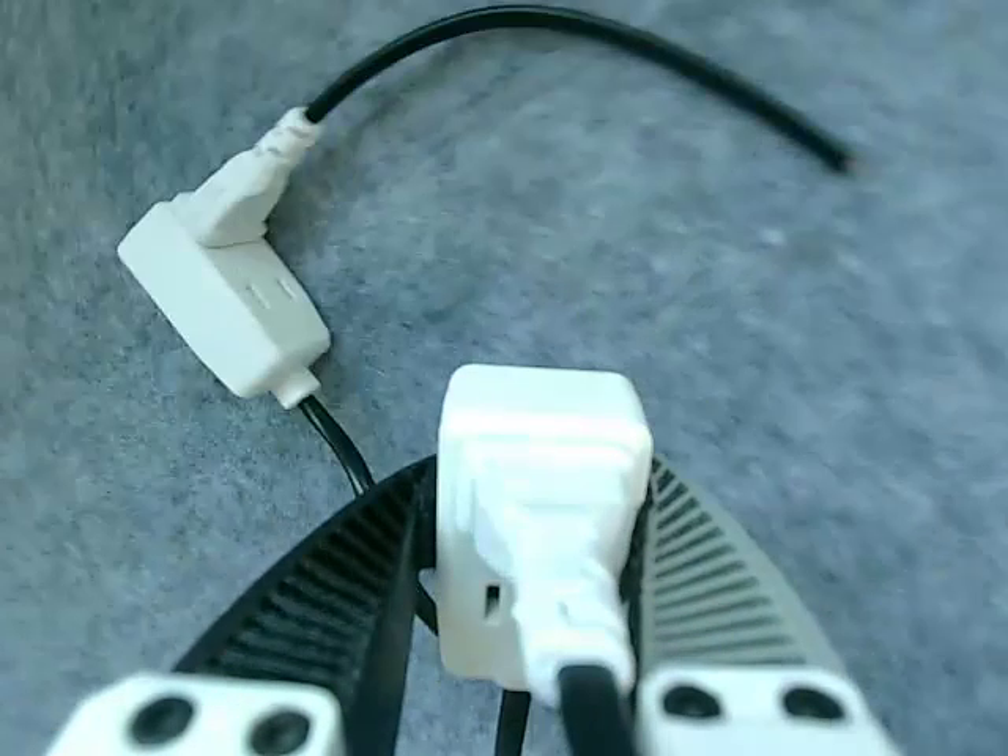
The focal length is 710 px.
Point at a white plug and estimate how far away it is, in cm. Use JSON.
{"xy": [544, 449], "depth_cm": 10.8}
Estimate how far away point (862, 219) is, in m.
0.146
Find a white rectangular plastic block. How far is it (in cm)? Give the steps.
Position in the image: (232, 300)
Endpoints: (158, 205), (306, 394)
Apparent size = √((306 - 158)² + (394 - 205)²) = 240 px
Real size ≈ 5.8 cm
Depth = focal length × real size / apparent size = 710 × 5.8 / 240 = 17.2 cm
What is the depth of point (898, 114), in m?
0.138
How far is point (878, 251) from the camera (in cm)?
14.6
